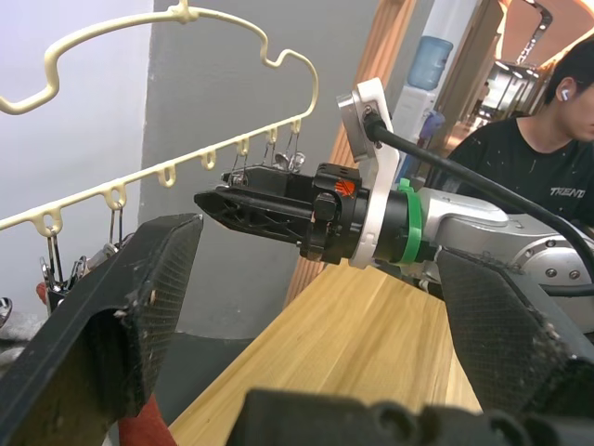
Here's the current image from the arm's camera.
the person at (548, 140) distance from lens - 0.892 m
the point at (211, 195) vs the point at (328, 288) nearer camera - The point at (211, 195)
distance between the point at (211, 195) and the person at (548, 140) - 0.969 m
